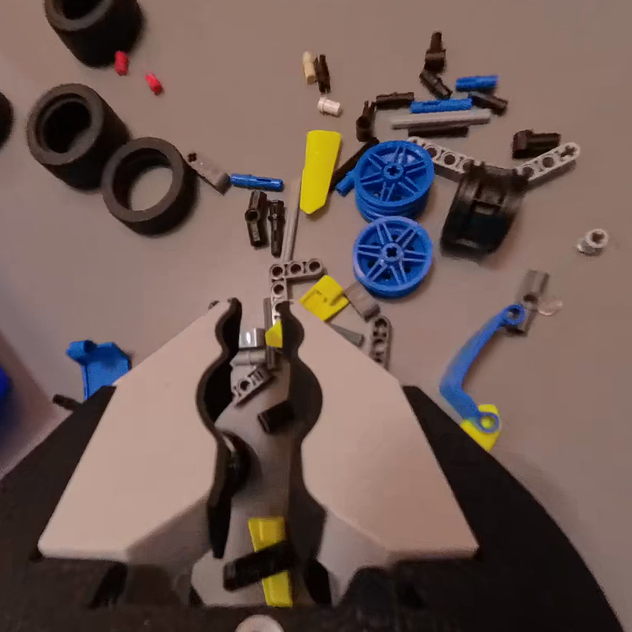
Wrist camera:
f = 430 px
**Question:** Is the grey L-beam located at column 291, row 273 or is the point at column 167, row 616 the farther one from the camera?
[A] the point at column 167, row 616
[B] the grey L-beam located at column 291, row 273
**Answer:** [B]

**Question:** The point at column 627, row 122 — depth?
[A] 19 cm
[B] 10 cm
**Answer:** [A]

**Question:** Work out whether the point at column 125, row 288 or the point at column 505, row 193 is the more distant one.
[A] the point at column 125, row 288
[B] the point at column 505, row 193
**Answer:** [A]

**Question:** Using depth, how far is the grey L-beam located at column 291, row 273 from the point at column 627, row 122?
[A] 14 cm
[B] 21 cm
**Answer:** [A]

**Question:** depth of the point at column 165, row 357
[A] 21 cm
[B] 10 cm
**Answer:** [B]

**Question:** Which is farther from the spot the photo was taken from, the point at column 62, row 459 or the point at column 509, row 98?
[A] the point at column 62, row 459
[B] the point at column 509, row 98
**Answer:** [B]

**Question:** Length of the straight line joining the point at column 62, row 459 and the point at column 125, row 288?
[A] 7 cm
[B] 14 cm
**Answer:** [B]

